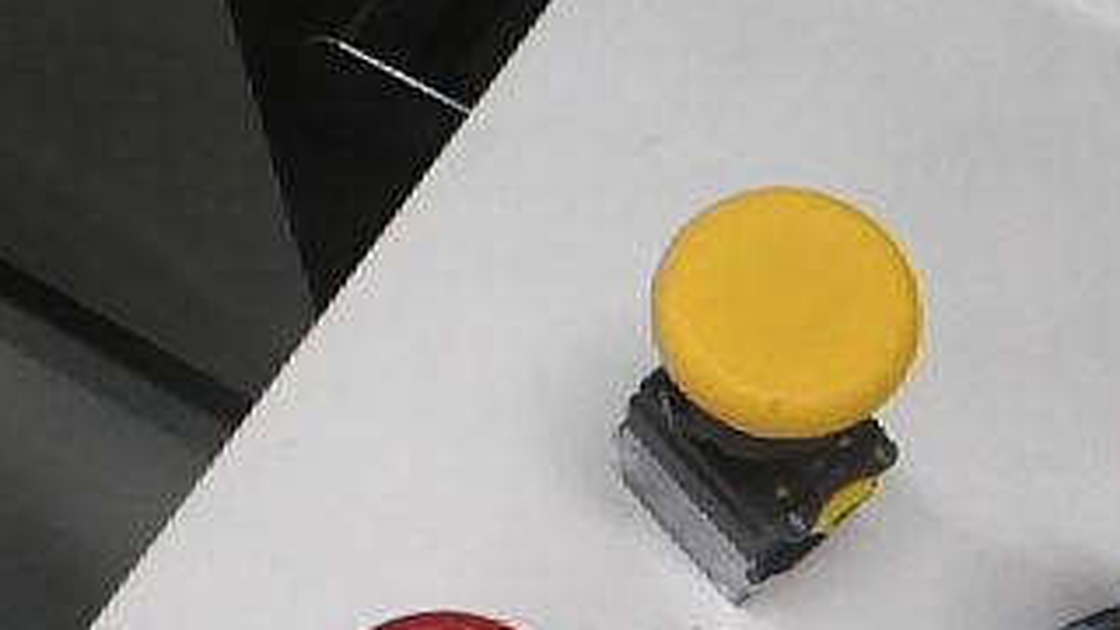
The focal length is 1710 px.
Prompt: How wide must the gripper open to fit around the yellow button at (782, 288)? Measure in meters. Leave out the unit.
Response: 0.036

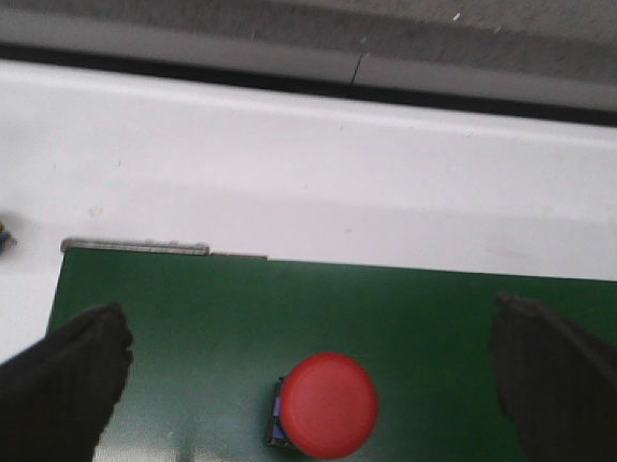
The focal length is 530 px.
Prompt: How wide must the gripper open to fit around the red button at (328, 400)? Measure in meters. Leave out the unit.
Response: 0.035

